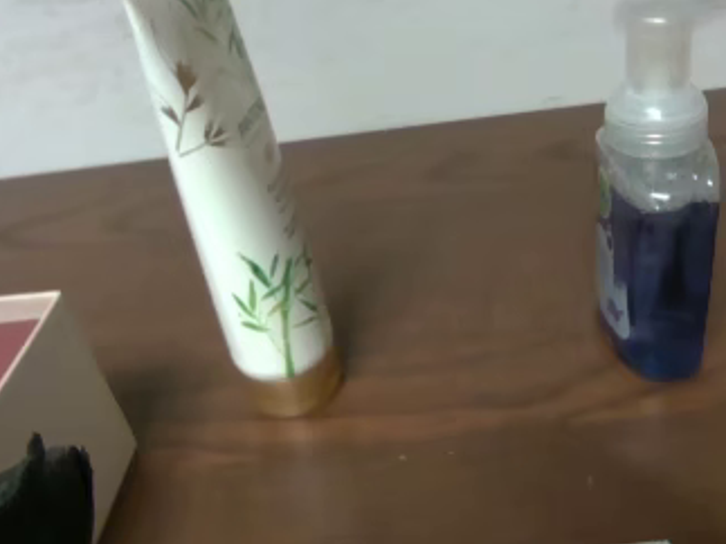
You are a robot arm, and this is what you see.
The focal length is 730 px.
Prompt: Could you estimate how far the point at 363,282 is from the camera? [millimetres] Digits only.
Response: 440

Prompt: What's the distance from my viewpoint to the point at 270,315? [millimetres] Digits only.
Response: 325

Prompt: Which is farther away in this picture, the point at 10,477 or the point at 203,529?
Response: point at 203,529

